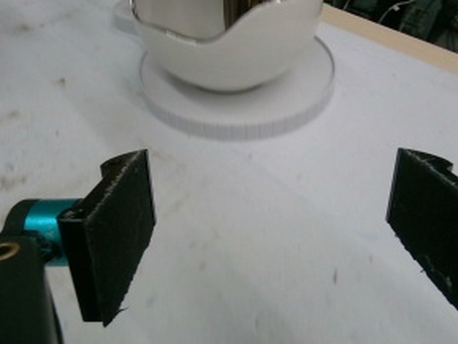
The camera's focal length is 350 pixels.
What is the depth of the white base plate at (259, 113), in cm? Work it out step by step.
Real size ≈ 14.7 cm
Opposite edges: (145, 101), (332, 84)
Size in pixels = √((332 - 145)² + (101 - 84)²) = 188 px
Distance = focal length × real size / size in pixels = 350 × 14.7 / 188 = 27.4 cm
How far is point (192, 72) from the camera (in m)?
0.237
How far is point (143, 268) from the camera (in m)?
0.190
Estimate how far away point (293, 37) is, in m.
0.221
